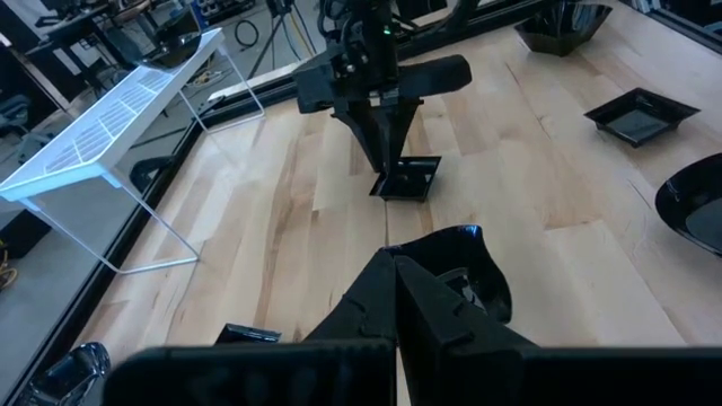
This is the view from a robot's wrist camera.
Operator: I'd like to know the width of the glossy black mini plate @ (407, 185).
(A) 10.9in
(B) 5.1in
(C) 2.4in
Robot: (C)
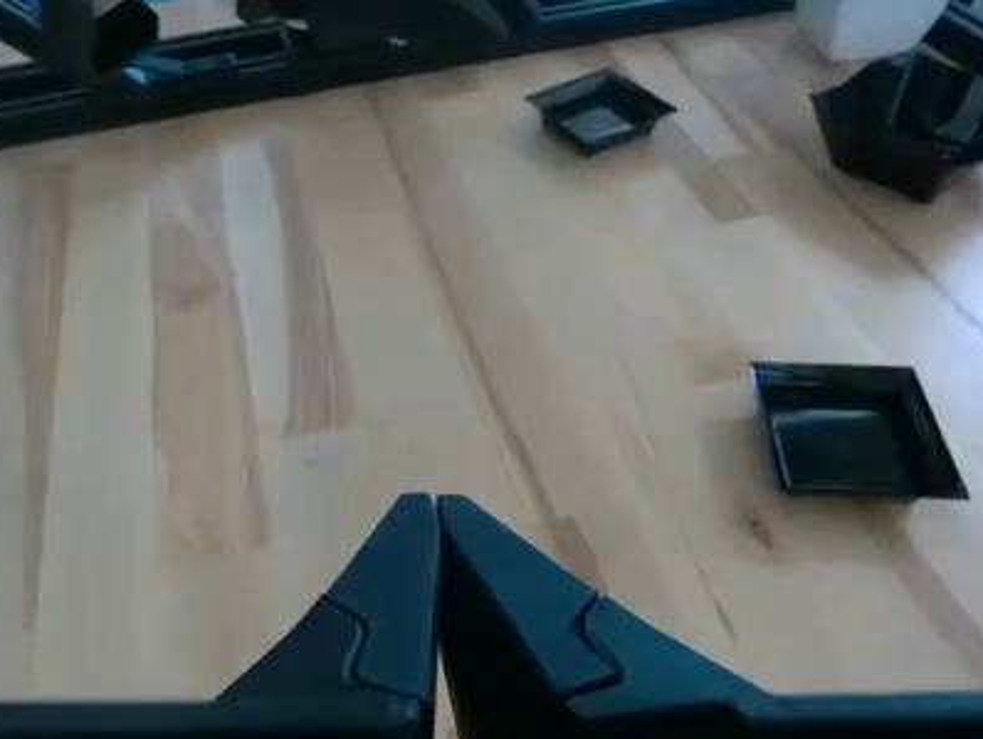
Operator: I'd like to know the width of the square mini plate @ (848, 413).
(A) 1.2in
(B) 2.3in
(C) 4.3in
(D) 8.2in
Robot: (B)
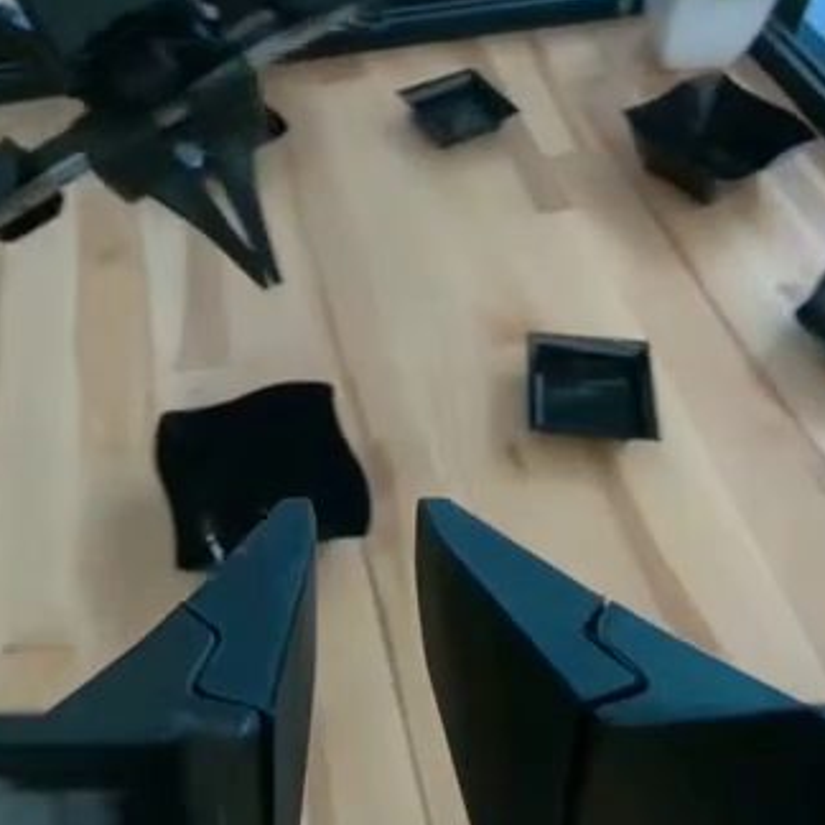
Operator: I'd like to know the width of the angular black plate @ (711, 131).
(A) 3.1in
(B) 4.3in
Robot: (A)
